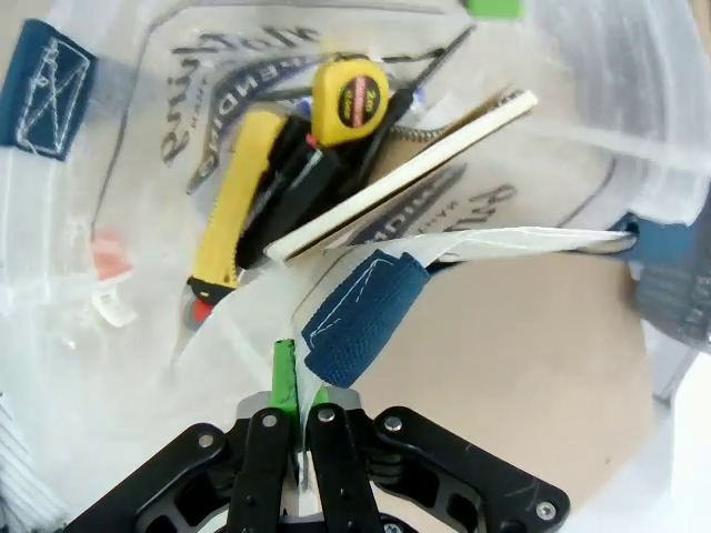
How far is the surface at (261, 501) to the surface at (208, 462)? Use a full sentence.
Measured in 3D, the distance from the surface at (261, 501) to the surface at (208, 462) is 22 mm.
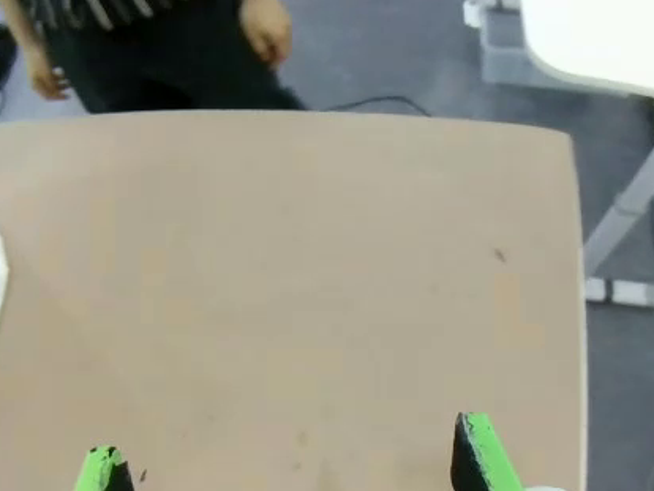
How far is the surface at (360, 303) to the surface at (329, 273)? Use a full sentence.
Measured in 3D, the distance from the surface at (360, 303) to the surface at (329, 273) is 41 mm.
